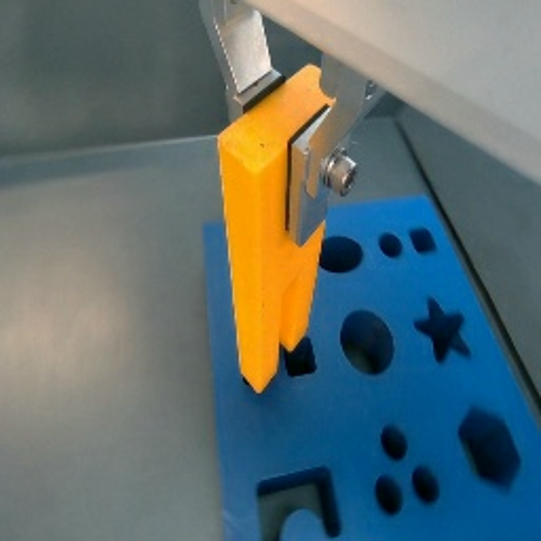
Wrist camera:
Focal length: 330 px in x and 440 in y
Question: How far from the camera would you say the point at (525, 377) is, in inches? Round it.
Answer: From the lens, the point at (525, 377) is about 12 inches away.

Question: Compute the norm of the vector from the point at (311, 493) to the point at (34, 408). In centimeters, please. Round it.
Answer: The segment joining the point at (311, 493) and the point at (34, 408) has a length of 23 centimeters.

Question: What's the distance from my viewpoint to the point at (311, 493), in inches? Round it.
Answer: The camera is separated from the point at (311, 493) by 10 inches.

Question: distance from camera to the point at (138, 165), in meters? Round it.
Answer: The point at (138, 165) is at a depth of 0.41 meters.

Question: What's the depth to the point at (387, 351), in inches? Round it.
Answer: The point at (387, 351) appears at a camera distance of 11 inches.

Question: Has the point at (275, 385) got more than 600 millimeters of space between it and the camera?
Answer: no

